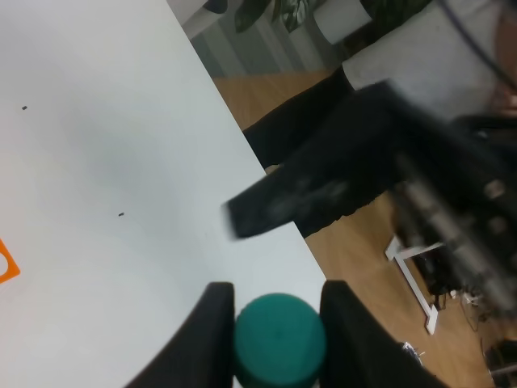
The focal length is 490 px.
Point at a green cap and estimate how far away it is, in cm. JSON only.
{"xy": [279, 333], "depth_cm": 10.4}
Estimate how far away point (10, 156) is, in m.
0.374
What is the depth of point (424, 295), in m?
3.415
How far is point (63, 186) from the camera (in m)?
0.402
